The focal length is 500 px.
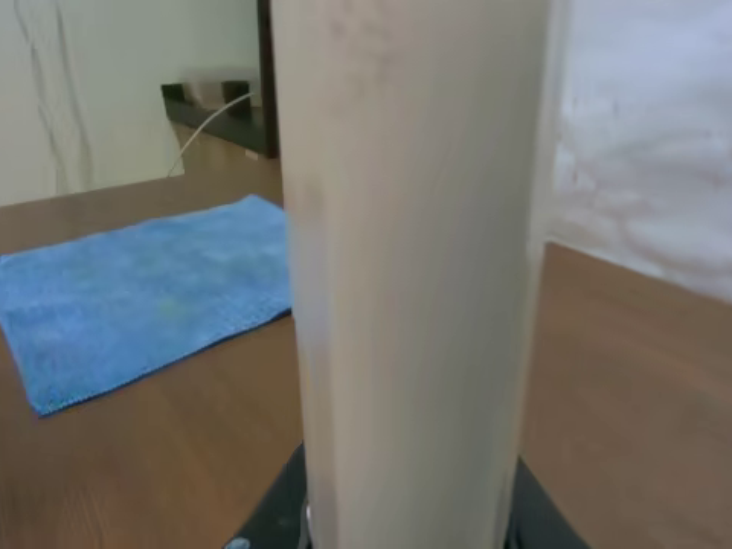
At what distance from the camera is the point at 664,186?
17.49 inches

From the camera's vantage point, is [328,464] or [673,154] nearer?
[328,464]

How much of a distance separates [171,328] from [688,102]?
47.8 cm

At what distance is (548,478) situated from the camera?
0.882 feet

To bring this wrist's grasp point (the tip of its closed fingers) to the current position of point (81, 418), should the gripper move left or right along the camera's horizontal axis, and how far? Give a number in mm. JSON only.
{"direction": "left", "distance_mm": 189}

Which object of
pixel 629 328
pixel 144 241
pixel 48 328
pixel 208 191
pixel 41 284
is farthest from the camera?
pixel 208 191

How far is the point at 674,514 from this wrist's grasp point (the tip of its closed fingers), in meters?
0.229

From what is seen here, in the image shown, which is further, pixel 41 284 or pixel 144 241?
pixel 144 241

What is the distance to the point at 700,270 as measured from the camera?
1.429 feet

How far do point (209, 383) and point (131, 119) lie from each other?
52.15 inches

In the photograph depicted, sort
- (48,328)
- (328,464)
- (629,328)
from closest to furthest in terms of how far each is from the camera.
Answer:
1. (328,464)
2. (629,328)
3. (48,328)

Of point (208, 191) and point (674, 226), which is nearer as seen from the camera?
point (674, 226)

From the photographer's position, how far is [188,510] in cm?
26.4

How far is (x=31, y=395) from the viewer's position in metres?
0.352

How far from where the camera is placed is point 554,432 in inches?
11.74

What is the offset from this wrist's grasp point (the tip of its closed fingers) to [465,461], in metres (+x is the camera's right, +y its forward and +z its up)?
(0.005, -0.038, 0.008)

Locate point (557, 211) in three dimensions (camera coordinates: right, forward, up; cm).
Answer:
(21.3, 54.0, 7.0)

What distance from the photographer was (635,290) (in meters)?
0.448

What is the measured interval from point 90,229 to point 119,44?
38.69 inches

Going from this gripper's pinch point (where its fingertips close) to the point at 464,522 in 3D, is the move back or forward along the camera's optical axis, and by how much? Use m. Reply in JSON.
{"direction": "back", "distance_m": 0.035}

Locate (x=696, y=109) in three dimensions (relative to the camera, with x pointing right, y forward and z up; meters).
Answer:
(0.284, 0.408, 0.142)

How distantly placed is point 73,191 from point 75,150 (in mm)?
112

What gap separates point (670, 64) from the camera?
1.367ft

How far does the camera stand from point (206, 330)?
0.413 metres

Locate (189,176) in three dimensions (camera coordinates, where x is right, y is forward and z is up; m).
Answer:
(-0.281, 0.824, 0.158)

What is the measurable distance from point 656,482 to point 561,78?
397mm

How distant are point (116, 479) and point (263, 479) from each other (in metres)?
0.081
